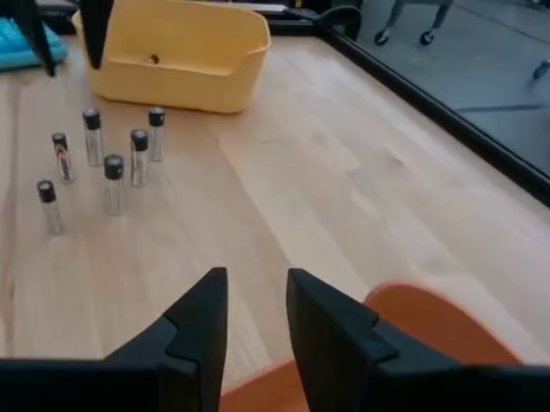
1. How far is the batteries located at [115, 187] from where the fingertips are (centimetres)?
19.3
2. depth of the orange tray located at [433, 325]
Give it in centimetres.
17.7
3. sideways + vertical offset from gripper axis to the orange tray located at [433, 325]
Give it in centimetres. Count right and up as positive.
8.7, -5.5
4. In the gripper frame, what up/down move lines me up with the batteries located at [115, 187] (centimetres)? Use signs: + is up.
-2.2
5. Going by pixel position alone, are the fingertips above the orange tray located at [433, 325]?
yes
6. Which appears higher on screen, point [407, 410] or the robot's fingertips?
the robot's fingertips
